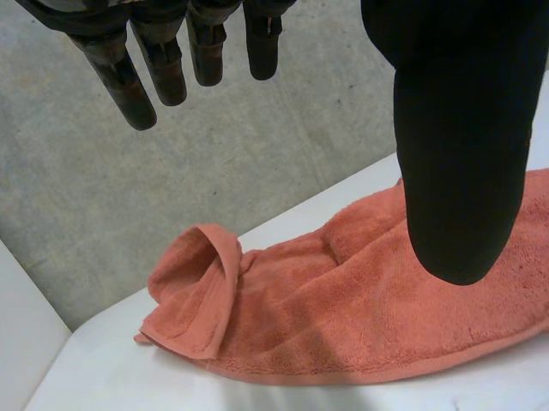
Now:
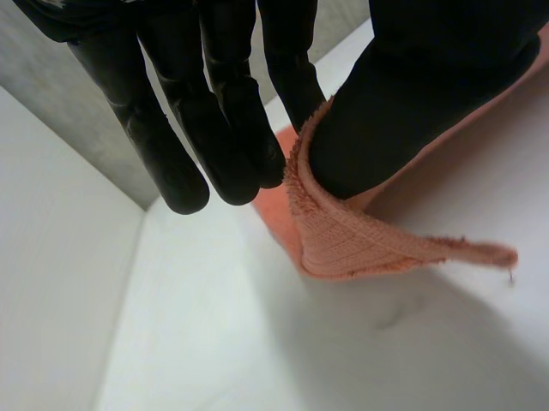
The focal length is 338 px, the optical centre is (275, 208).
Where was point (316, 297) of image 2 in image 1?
out of view
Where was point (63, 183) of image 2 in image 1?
out of view
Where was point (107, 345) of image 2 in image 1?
out of view
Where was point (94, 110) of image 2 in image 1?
[50, 218]
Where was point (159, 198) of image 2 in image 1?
[91, 317]
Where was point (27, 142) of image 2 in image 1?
out of view
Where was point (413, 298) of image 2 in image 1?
out of view
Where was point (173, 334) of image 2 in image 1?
out of view
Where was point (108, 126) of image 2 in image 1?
[60, 236]
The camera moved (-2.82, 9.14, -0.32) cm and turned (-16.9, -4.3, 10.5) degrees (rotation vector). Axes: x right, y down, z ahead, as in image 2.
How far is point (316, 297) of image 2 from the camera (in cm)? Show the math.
Match in image 1: out of view, so can't triangulate
Estimated depth ~ 21.7 cm
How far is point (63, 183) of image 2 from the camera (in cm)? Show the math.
Match in image 1: out of view, so can't triangulate
Estimated depth ~ 52.3 cm
